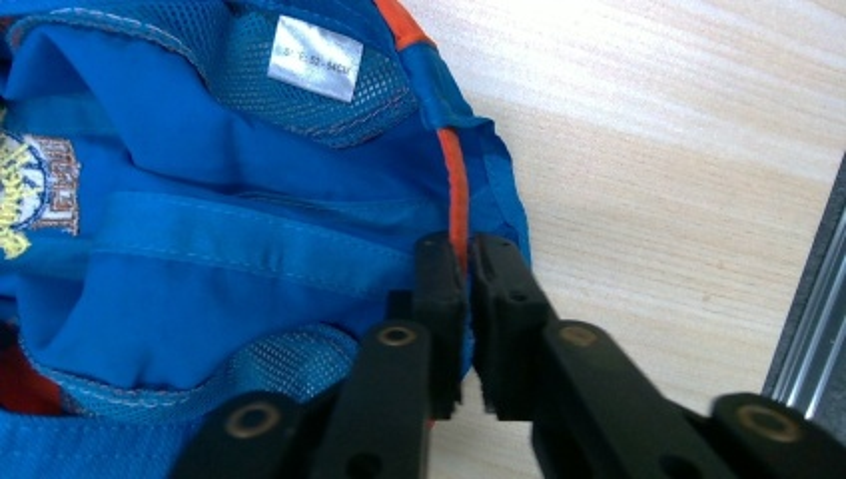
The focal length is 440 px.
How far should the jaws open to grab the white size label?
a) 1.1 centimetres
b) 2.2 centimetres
b)
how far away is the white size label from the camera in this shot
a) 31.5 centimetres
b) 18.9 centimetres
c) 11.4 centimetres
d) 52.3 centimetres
c)
